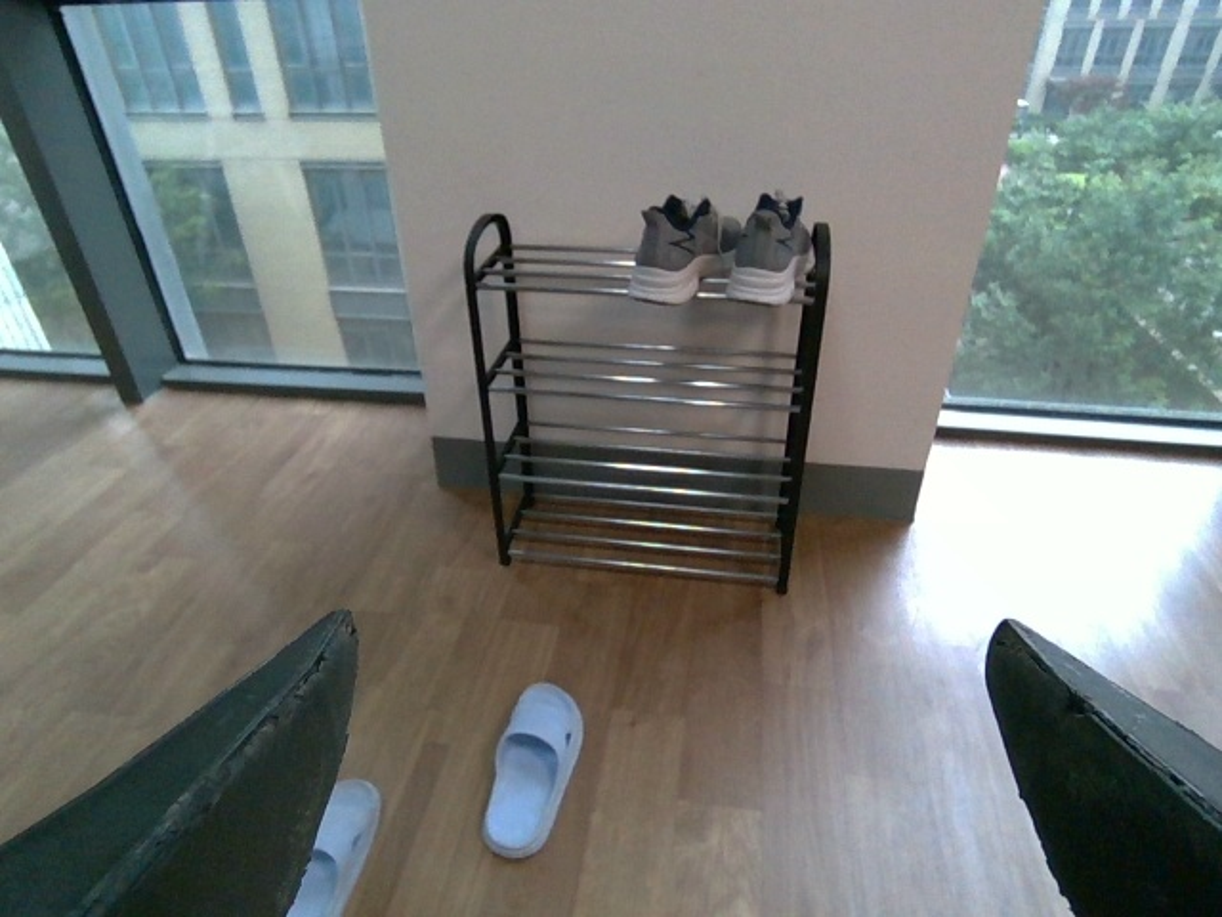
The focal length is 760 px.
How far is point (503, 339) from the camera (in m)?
1.294
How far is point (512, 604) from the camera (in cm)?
116.5
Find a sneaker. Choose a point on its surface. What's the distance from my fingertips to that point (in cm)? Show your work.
Where the fingertips would meet: at (671, 638), depth ≈ 10.0 cm
Sneaker: at (690, 239), depth ≈ 92.4 cm
Forward = object depth - fingertip depth = 92.4 - 10.0 = 82.4 cm
Right of the fingertips ≈ 8.8 cm
Down from the fingertips ≈ -30.0 cm
Straight-line distance = √(forward² + right² + down²) = √(82.4² + 8.8² + (-30.0)²) = 88.1 cm
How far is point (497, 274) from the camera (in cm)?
116.6
